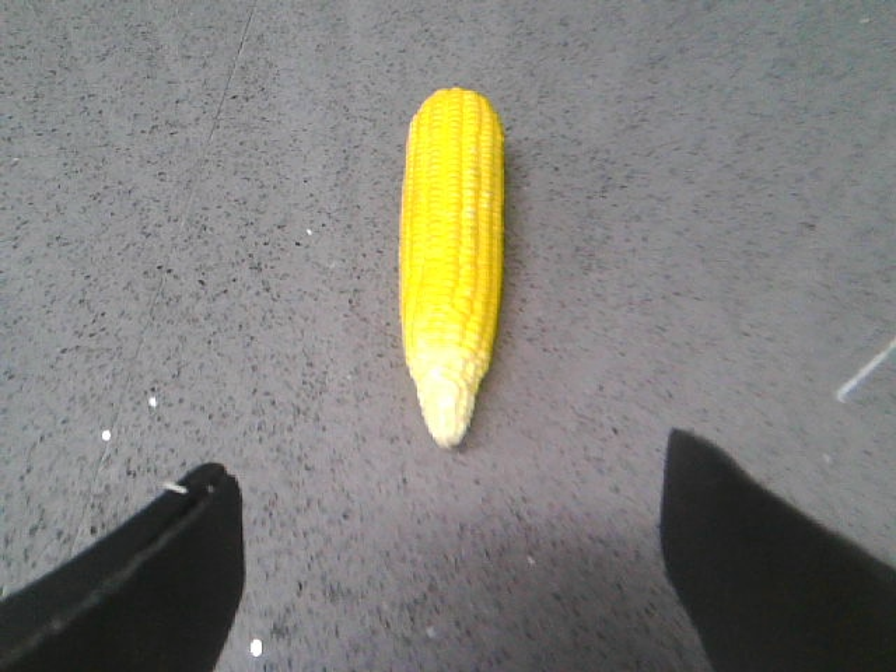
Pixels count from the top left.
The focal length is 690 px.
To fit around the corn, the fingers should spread 4 cm.
